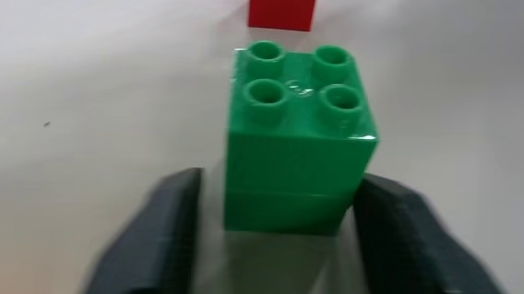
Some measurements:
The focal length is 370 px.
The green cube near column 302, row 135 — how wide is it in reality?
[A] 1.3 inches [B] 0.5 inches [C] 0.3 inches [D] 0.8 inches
A
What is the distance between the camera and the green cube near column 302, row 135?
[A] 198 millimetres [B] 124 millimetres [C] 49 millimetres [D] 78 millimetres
D
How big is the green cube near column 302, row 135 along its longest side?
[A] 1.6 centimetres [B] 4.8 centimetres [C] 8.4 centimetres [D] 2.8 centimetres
B
